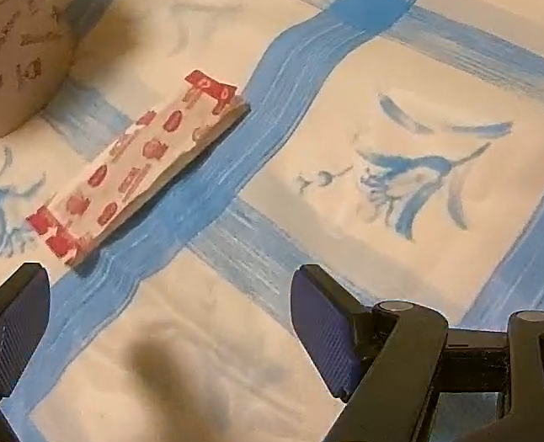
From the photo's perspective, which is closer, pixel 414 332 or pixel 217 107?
pixel 414 332

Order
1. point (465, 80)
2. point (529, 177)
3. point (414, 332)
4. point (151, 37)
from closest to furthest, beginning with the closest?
1. point (414, 332)
2. point (529, 177)
3. point (465, 80)
4. point (151, 37)

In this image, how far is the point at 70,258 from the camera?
0.690 feet

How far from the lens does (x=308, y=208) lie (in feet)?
0.69

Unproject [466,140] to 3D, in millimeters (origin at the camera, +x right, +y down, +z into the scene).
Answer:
(67, -26, 206)

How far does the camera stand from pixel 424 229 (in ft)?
0.65

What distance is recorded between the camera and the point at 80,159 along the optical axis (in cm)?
24.0

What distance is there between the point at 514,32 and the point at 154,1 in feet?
0.52

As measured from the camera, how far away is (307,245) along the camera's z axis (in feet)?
0.67

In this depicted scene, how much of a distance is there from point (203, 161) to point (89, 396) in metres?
0.09

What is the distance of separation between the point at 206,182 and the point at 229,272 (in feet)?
0.12

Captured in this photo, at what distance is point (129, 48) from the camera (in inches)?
10.31

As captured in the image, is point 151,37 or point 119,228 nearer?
point 119,228

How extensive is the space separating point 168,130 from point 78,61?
0.231 ft

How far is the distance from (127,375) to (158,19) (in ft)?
0.51

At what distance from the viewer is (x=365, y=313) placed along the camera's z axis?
0.10m

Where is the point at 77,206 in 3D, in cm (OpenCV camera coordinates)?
(-7.0, -0.4, 22.1)

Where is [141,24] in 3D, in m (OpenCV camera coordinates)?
(-0.057, -0.087, 0.267)

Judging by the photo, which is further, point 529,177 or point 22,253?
point 22,253

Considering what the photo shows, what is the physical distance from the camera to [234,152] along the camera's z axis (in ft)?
0.74

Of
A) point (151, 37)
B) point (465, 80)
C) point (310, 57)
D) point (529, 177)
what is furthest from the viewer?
point (151, 37)

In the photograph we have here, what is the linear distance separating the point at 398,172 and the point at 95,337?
116mm

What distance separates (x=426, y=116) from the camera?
21.4 centimetres
